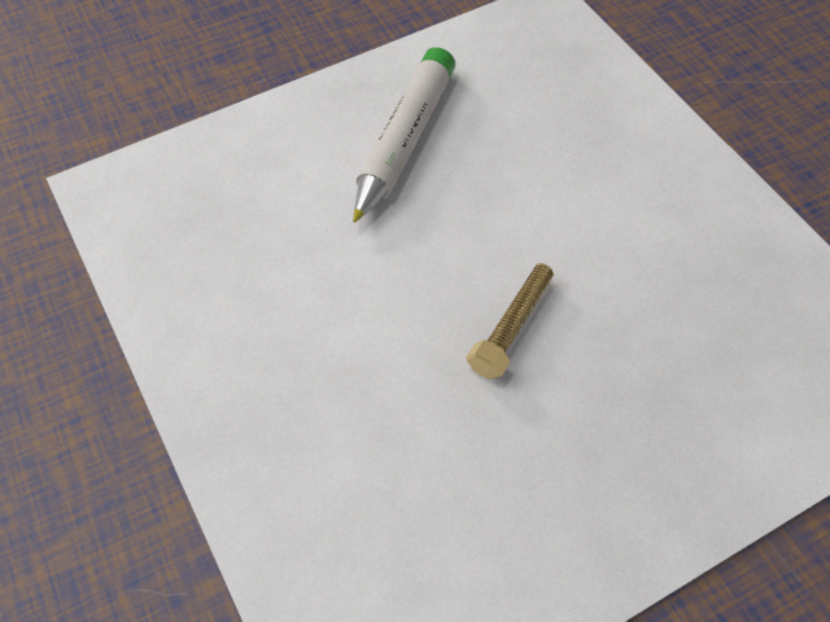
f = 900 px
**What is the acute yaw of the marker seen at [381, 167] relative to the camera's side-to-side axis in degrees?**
69°

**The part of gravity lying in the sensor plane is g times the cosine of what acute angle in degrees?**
58°

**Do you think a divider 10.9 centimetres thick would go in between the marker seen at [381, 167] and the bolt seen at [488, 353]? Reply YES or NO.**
NO

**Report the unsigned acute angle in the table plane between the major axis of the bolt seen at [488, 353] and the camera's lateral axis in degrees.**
59°

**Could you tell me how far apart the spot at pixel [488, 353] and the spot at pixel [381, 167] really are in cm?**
9.1 centimetres

